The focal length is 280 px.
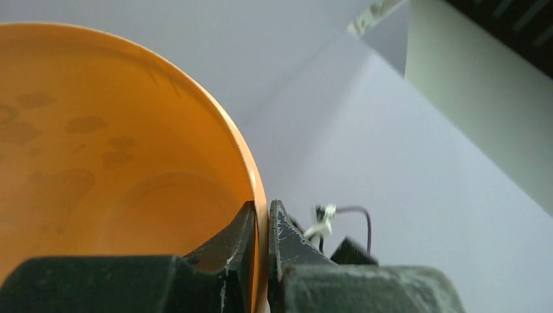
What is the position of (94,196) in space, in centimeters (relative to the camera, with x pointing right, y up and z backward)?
(-12.5, -2.5, -18.6)

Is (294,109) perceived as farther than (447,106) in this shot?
No

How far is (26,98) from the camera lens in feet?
0.501

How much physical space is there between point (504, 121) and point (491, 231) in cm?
153.4

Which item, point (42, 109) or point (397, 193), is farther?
point (397, 193)

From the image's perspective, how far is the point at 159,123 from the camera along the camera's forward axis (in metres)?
0.169

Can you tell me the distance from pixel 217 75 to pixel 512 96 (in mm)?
2041

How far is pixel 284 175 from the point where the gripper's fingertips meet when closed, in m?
0.659

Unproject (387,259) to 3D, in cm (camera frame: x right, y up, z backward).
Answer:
(27.0, -25.2, -70.9)

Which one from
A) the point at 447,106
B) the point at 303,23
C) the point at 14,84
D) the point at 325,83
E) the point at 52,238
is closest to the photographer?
the point at 14,84

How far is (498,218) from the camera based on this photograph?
0.655 m

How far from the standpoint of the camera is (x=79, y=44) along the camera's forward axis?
0.143 meters

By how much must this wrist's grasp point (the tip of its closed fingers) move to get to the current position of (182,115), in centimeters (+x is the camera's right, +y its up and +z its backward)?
(-4.9, 5.0, -1.3)

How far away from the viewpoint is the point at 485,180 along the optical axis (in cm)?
67.1

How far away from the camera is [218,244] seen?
86 mm

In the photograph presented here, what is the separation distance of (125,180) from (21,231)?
6.2 centimetres

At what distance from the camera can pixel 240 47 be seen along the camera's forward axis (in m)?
0.616

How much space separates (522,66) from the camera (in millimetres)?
1835

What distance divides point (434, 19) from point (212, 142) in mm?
2394

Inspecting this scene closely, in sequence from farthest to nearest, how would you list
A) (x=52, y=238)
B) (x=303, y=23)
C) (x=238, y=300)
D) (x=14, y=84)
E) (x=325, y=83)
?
(x=325, y=83) → (x=303, y=23) → (x=52, y=238) → (x=14, y=84) → (x=238, y=300)

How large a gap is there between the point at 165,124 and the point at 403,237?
692mm

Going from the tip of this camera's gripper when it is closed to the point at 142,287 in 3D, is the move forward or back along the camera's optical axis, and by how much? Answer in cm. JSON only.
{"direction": "back", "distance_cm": 11.7}

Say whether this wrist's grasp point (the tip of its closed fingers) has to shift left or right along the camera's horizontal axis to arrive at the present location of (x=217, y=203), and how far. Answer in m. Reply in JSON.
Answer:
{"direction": "left", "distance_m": 0.032}

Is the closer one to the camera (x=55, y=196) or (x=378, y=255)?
(x=55, y=196)

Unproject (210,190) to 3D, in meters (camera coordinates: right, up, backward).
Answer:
(-0.045, -0.019, -0.180)

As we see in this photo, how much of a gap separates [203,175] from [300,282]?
0.510 ft

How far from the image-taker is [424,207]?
70.0 centimetres
